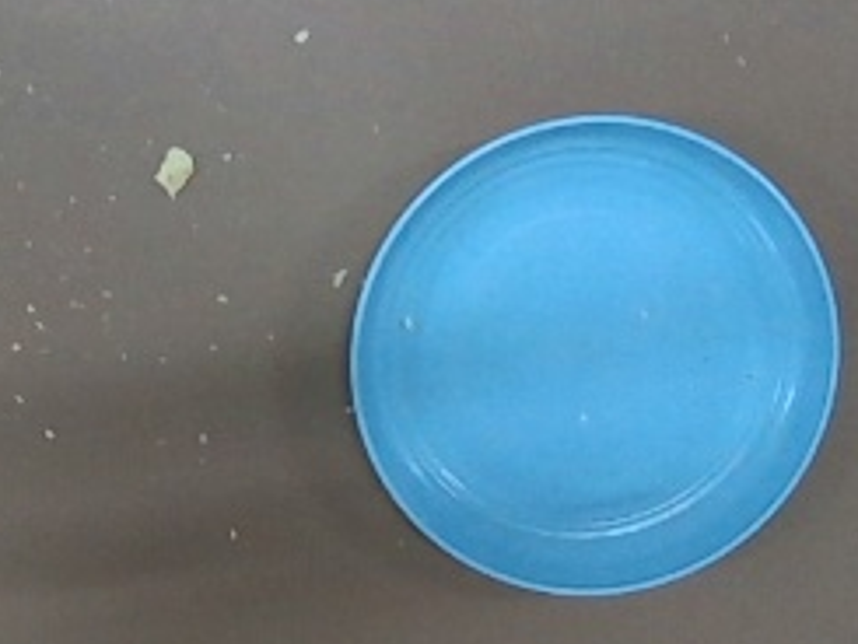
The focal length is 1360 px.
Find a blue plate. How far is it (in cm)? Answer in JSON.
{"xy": [597, 341], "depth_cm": 56.5}
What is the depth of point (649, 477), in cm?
57.4
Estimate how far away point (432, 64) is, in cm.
55.4
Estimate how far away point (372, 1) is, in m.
0.550
